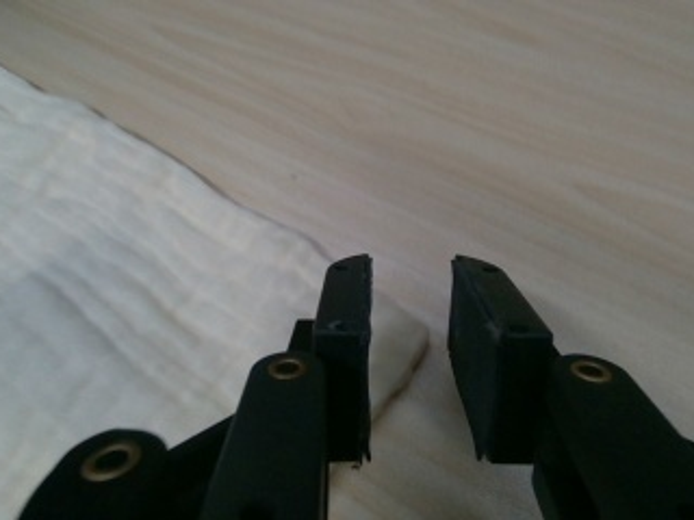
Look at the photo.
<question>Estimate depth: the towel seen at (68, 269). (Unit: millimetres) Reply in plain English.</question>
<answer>From where the picture was taken, the towel seen at (68, 269) is about 152 mm away.</answer>
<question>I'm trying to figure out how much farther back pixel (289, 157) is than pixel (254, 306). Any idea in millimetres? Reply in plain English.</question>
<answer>The depth of pixel (289, 157) exceeds that of pixel (254, 306) by 25 mm.</answer>
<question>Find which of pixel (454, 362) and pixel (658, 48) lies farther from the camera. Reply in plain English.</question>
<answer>Of the pair pixel (454, 362) and pixel (658, 48), the one farther out is pixel (658, 48).</answer>
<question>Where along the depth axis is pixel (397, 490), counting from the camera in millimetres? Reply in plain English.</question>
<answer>Pixel (397, 490) sits 110 mm from the camera.</answer>
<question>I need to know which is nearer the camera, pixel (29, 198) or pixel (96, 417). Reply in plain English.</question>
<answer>Of pixel (29, 198) and pixel (96, 417), the shallower in depth is pixel (96, 417).</answer>
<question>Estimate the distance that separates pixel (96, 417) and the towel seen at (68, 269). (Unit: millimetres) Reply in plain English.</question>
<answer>From pixel (96, 417) to the towel seen at (68, 269) it is 50 mm.</answer>
